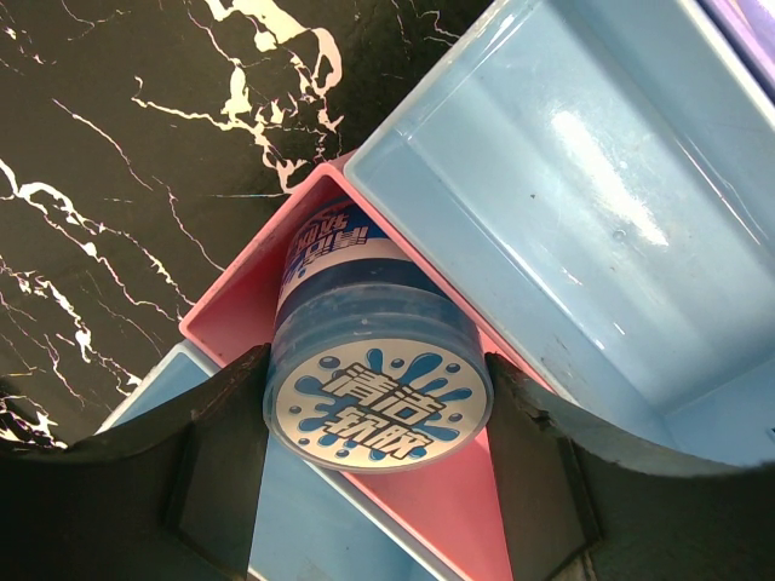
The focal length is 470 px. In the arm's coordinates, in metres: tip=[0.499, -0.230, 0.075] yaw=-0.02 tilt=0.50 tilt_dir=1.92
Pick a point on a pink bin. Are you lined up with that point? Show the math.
Pink bin: pixel (231, 309)
Going straight down, the gripper lands at: (383, 356)
Gap right in the picture ~ -0.053 m
Gap up in the picture ~ 0.008 m
Picture right, in the arm's axes = (cos(yaw), sin(yaw)) = (cos(-0.02), sin(-0.02)) = (1.000, -0.020)
Picture up, in the arm's axes = (-sin(yaw), cos(yaw)) = (0.020, 1.000)
Move = gap right * picture right + gap up * picture up = -0.053 * (1.000, -0.020) + 0.008 * (0.020, 1.000) = (-0.053, 0.009) m
Goal = tip + move = (0.499, -0.230) + (-0.053, 0.009) = (0.446, -0.221) m
Distance to move = sqrt((-0.053)**2 + 0.009**2) = 0.054 m
Lined up (within 0.02 m)? 0.054 >= 0.02, so no
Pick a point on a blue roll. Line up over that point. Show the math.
Blue roll: pixel (378, 407)
Going straight down, the gripper lands at: (383, 356)
Gap right in the picture ~ 0.005 m
Gap up in the picture ~ 0.002 m
Picture right, in the arm's axes = (cos(yaw), sin(yaw)) = (cos(-0.02), sin(-0.02)) = (1.000, -0.020)
Picture up, in the arm's axes = (-sin(yaw), cos(yaw)) = (0.020, 1.000)
Move = gap right * picture right + gap up * picture up = 0.005 * (1.000, -0.020) + 0.002 * (0.020, 1.000) = (0.005, 0.002) m
Goal = tip + move = (0.499, -0.230) + (0.005, 0.002) = (0.504, -0.228) m
Distance to move = sqrt(0.005**2 + 0.002**2) = 0.005 m
Lined up to begin with (within 0.02 m)? 0.005 < 0.02, so yes
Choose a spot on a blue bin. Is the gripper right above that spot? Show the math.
Blue bin: pixel (581, 206)
Going straight down, the gripper lands at: (383, 356)
Gap right in the picture ~ 0.062 m
Gap up in the picture ~ 0.040 m
Picture right, in the arm's axes = (cos(yaw), sin(yaw)) = (cos(-0.02), sin(-0.02)) = (1.000, -0.020)
Picture up, in the arm's axes = (-sin(yaw), cos(yaw)) = (0.020, 1.000)
Move = gap right * picture right + gap up * picture up = 0.062 * (1.000, -0.020) + 0.040 * (0.020, 1.000) = (0.063, 0.039) m
Goal = tip + move = (0.499, -0.230) + (0.063, 0.039) = (0.562, -0.191) m
Distance to move = sqrt(0.063**2 + 0.039**2) = 0.074 m
Lined up (within 0.02 m)? 0.074 >= 0.02, so no
